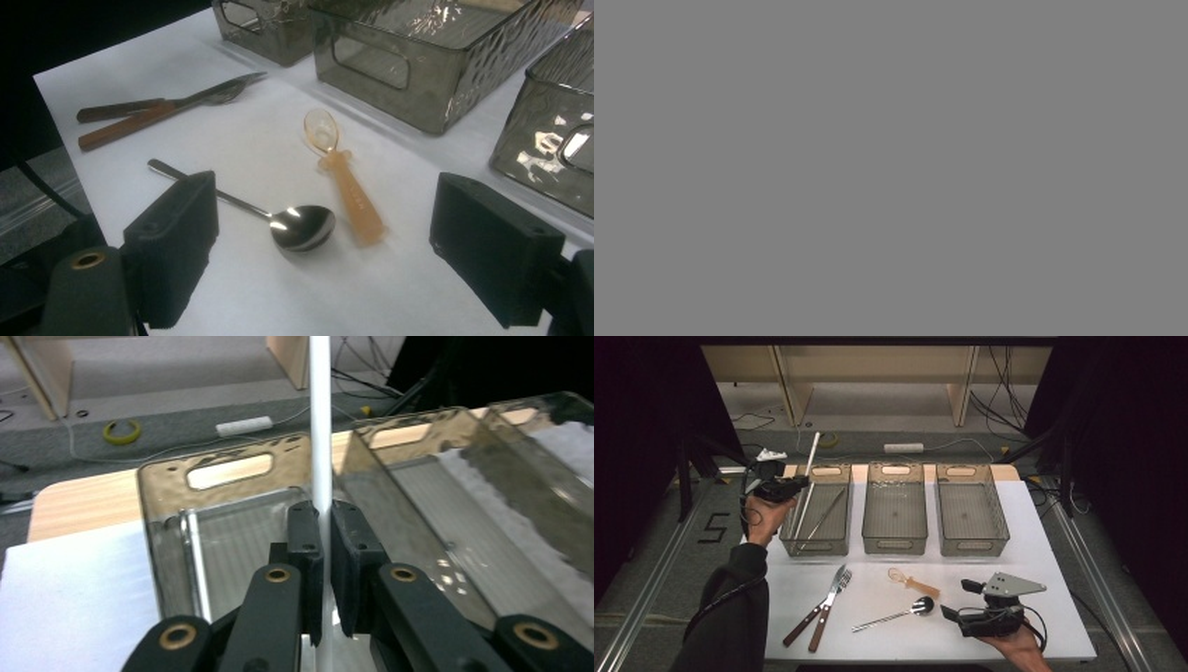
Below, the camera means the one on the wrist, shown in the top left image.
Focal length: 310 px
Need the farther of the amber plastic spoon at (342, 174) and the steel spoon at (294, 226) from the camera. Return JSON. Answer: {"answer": "amber plastic spoon"}
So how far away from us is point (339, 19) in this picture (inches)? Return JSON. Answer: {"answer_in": 10.0}
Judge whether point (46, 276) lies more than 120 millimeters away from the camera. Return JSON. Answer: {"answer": true}
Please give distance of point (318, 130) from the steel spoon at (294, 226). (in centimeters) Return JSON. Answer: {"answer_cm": 11.3}
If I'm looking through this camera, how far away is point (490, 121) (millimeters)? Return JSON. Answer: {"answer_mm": 255}
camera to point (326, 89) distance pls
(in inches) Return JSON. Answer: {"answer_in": 12.5}
